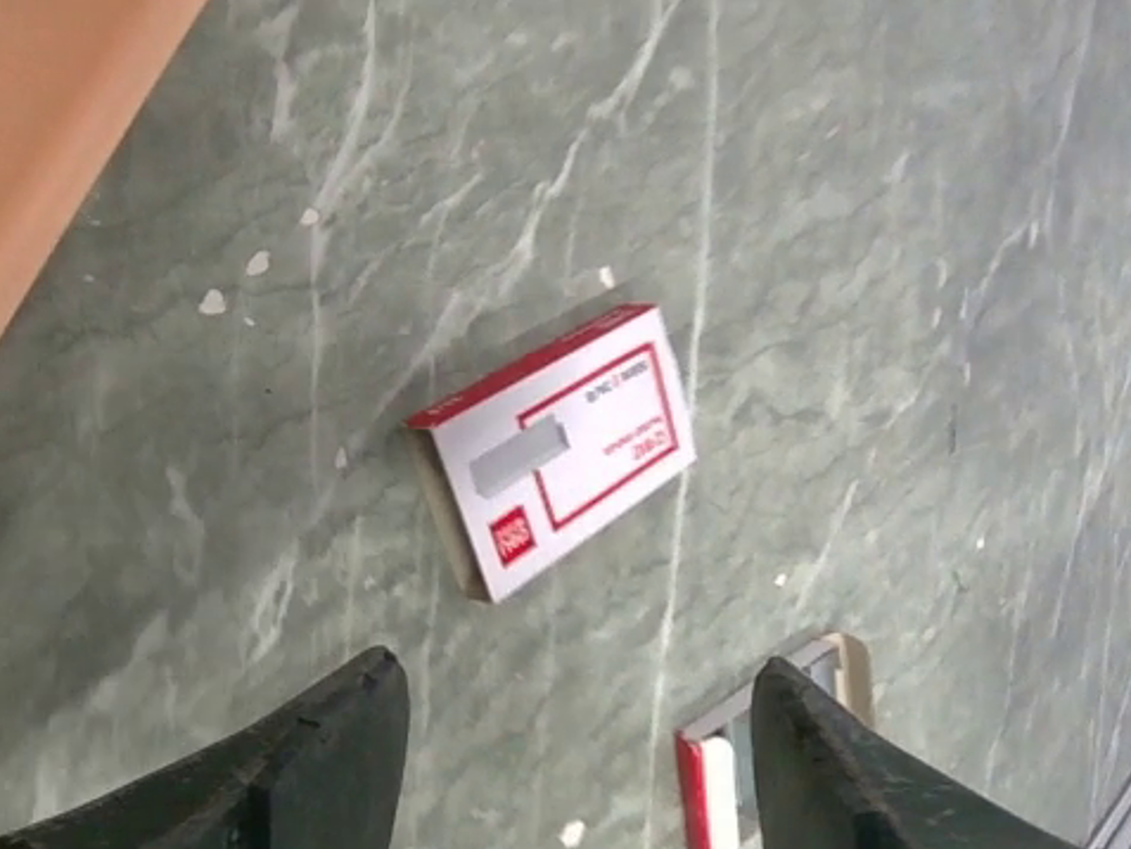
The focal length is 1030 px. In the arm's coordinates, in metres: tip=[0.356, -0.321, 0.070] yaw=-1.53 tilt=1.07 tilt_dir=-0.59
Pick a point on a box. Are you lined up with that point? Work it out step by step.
Box: at (553, 449)
Spot straight below the gripper: (338, 615)
Offset right in the picture ≈ 0.044 m
Offset up in the picture ≈ 0.031 m
Picture right, in the arm's axes = (cos(yaw), sin(yaw)) = (cos(-1.53), sin(-1.53)) = (0.041, -0.999)
Picture up, in the arm's axes = (-sin(yaw), cos(yaw)) = (0.999, 0.041)
Move = offset right × picture right + offset up × picture up = 0.044 × (0.041, -0.999) + 0.031 × (0.999, 0.041) = (0.033, -0.043) m
Target = tip + move = (0.356, -0.321) + (0.033, -0.043) = (0.389, -0.364) m
Length of the move = √(0.033² + (-0.043)²) = 0.054 m
Lined up (within 0.02 m)? 0.054 ≥ 0.02, so no
